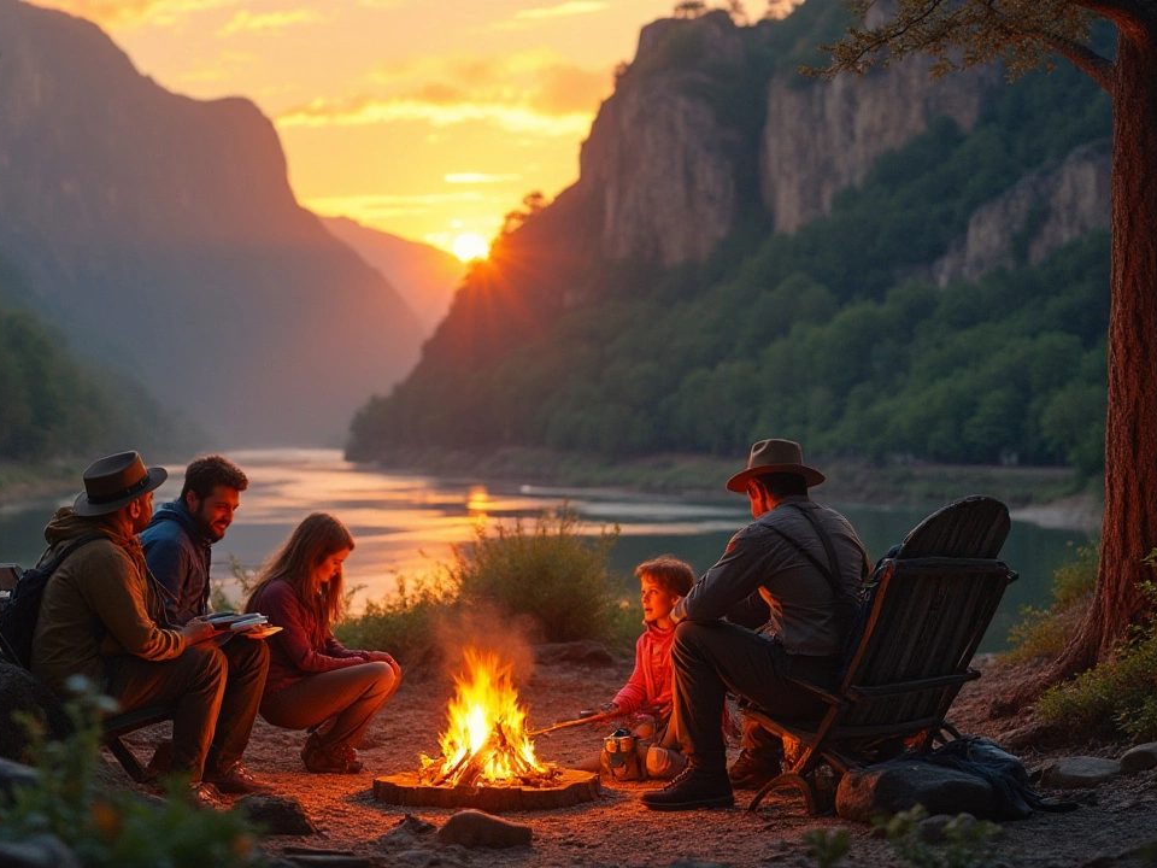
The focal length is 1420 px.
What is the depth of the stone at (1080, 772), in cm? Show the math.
Endpoints: (1040, 775), (1121, 769)
Physical span ≈ 31.4 cm
Span in pixels = sqrt((1121 - 1040)^2 + (775 - 769)^2) = 81 px
Distance from the camera = focal length * physical span / span in pixels = 1420 * 31.4 / 81 = 550.5 cm
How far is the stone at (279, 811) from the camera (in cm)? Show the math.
Endpoints: (233, 809), (306, 813)
Physical span ≈ 24.0 cm
Span in pixels = sqrt((306 - 233)^2 + (813 - 809)^2) = 73 px
Distance from the camera = focal length * physical span / span in pixels = 1420 * 24.0 / 73 = 466.8 cm
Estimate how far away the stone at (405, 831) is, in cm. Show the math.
Endpoints: (379, 839), (438, 829)
Physical span ≈ 20.6 cm
Span in pixels = sqrt((438 - 379)^2 + (839 - 829)^2) = 60 px
Distance from the camera = focal length * physical span / span in pixels = 1420 * 20.6 / 60 = 487.5 cm
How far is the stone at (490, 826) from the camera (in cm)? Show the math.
Endpoints: (442, 825), (531, 840)
Physical span ≈ 30.5 cm
Span in pixels = sqrt((531 - 442)^2 + (840 - 825)^2) = 90 px
Distance from the camera = focal length * physical span / span in pixels = 1420 * 30.5 / 90 = 481.2 cm
